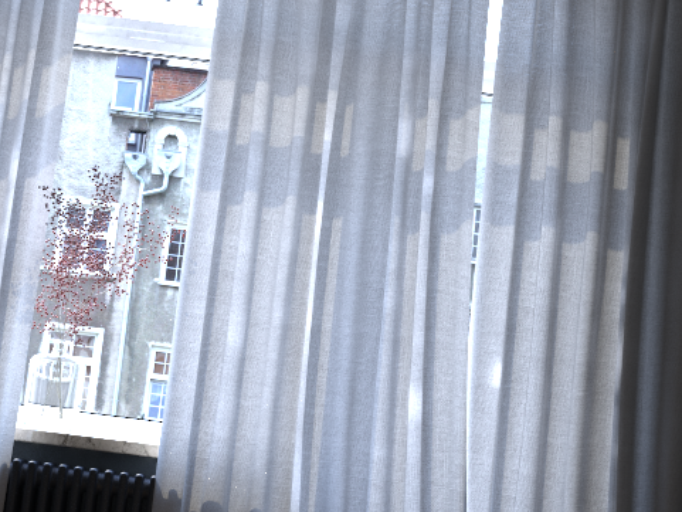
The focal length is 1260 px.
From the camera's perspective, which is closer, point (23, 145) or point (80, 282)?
point (23, 145)

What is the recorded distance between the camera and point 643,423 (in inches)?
151

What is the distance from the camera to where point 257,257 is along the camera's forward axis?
3.78 m

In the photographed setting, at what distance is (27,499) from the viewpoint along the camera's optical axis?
366 cm

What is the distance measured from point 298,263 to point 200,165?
431 millimetres

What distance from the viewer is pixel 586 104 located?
3950mm

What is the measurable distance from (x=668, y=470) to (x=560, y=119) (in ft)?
3.62

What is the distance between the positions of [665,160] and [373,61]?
3.12 feet

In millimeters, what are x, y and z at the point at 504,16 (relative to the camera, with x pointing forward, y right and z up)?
(4027, 510, 755)

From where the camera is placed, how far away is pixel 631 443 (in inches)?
150

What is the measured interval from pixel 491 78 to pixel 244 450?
1.57m

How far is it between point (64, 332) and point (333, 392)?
97cm

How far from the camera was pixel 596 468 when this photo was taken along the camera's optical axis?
3.78 m

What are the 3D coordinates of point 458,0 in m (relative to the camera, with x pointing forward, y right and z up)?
(3.96, 0.36, 0.79)

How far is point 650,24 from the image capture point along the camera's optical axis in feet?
13.3

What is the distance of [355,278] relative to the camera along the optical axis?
12.6ft

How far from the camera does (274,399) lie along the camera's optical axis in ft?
12.3

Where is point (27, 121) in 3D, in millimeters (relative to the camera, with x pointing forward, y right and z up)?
(3773, -956, 412)

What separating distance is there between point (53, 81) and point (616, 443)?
2.03 meters

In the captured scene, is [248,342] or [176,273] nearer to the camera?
[248,342]

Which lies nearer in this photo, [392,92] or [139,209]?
[392,92]
